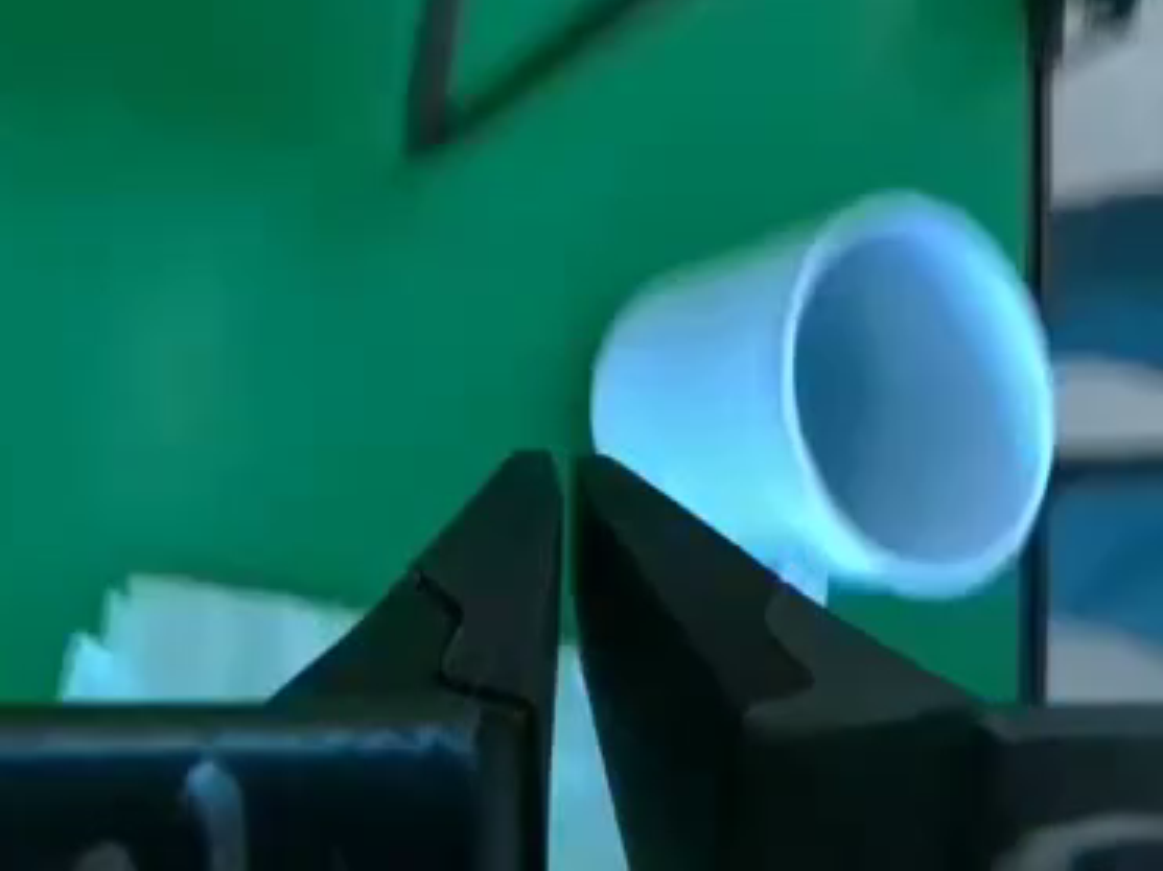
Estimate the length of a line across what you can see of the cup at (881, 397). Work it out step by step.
True size ≈ 11.7 cm
Endpoints: (593, 404), (1050, 393)
Apparent size = √((1050 − 593)² + (404 − 393)²) = 457 px
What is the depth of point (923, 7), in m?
0.386
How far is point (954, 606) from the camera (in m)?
0.352
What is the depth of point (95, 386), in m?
0.238
